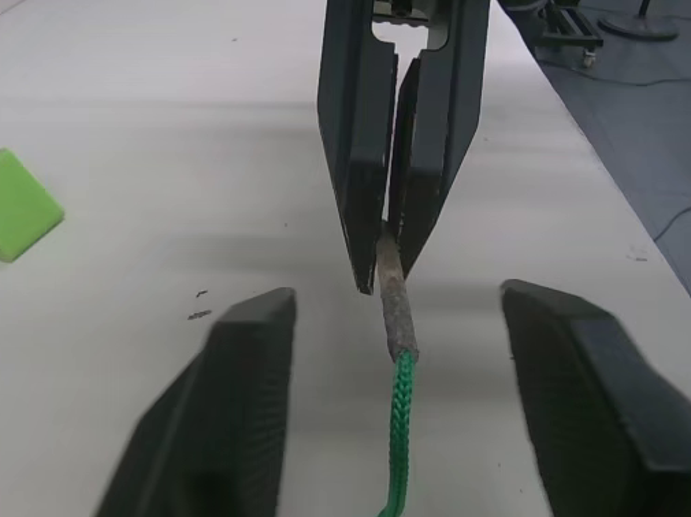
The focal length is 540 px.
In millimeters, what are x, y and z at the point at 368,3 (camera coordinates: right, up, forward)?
(5, 54, 112)

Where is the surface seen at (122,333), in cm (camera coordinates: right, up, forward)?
(-6.9, -2.3, 16.8)

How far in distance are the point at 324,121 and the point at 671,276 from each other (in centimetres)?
14.8

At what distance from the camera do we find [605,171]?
24.3 centimetres

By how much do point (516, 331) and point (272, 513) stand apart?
4.9cm

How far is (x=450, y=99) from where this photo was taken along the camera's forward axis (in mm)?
110

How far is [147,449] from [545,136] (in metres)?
0.253

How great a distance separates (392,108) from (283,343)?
5.4 centimetres

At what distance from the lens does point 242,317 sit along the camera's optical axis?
7.9cm

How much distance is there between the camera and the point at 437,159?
106mm

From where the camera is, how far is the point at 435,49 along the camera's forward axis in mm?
112

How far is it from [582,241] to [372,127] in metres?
0.131

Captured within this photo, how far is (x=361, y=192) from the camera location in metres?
0.107

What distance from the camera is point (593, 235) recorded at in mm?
207

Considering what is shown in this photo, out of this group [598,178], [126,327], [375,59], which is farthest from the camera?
[598,178]

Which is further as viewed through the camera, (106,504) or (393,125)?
(393,125)

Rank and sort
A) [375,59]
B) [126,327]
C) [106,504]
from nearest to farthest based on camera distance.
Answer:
[106,504]
[375,59]
[126,327]

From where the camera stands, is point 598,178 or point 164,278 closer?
point 164,278

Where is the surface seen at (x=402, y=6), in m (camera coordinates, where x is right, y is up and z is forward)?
(0.014, 0.060, 0.128)

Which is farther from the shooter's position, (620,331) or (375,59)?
(375,59)

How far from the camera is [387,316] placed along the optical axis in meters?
0.092

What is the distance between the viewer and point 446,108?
10.8cm
